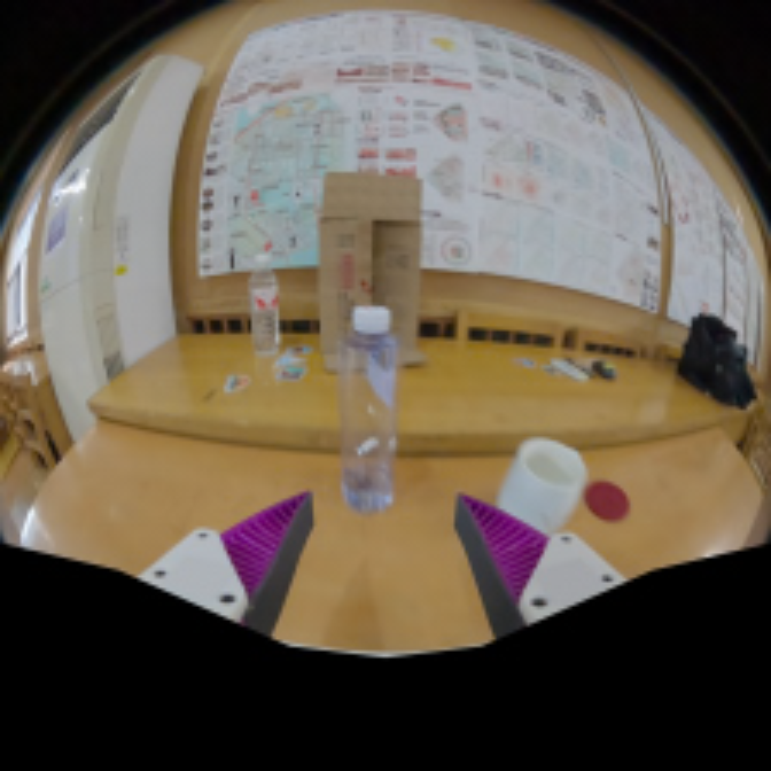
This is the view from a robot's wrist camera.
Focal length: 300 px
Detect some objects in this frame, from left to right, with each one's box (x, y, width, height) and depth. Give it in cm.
1. small sticker card: [224, 375, 27, 17], 52.2 cm
2. clear plastic bottle: [248, 255, 31, 100], 58.8 cm
3. small sticker card: [275, 365, 31, 17], 57.3 cm
4. cardboard box: [317, 172, 110, 200], 55.3 cm
5. clear plastic bottle: [337, 306, 62, 207], 26.1 cm
6. white cup: [496, 437, 93, 100], 25.5 cm
7. dark red round coaster: [585, 482, 45, 38], 33.2 cm

